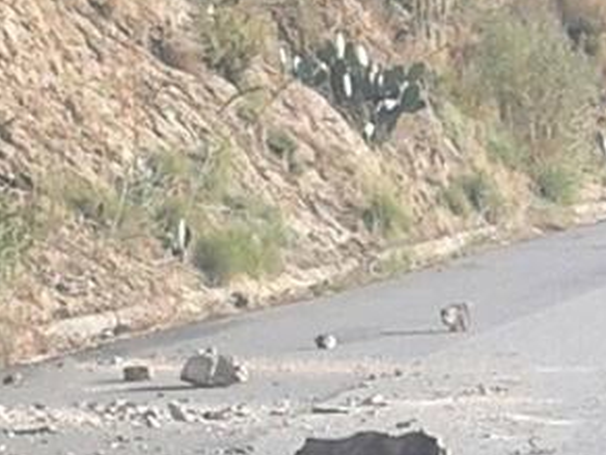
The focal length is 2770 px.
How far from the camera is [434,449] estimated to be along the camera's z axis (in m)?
10.9

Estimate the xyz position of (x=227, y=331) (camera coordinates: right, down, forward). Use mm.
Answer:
(-503, 693, 18602)

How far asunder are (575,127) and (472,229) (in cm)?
672

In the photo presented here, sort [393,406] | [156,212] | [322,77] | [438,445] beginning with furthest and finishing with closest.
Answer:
[322,77], [156,212], [393,406], [438,445]

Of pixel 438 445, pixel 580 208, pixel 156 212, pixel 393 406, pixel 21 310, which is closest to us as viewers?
pixel 438 445

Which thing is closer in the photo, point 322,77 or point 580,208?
point 322,77

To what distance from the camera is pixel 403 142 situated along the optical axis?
3005cm

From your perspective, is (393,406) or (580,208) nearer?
(393,406)

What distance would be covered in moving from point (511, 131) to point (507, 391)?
1979cm

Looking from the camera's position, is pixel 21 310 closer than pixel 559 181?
Yes

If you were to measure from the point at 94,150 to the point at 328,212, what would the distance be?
13.5 ft

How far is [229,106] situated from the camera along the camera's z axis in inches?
1010

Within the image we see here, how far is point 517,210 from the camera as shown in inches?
1226

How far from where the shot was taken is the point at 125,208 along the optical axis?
69.4ft

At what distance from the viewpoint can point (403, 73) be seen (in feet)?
96.0

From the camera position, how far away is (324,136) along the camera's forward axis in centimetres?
2726

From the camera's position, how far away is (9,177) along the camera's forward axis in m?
20.7

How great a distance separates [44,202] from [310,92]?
8.12m

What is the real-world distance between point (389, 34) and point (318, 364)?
690 inches

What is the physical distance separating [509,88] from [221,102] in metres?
9.70

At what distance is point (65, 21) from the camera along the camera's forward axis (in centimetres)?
2396

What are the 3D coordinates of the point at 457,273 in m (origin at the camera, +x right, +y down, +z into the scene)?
(1.33, 0.39, 23.87)

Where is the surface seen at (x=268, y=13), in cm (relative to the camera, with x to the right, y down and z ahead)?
(-36, -228, 2975)
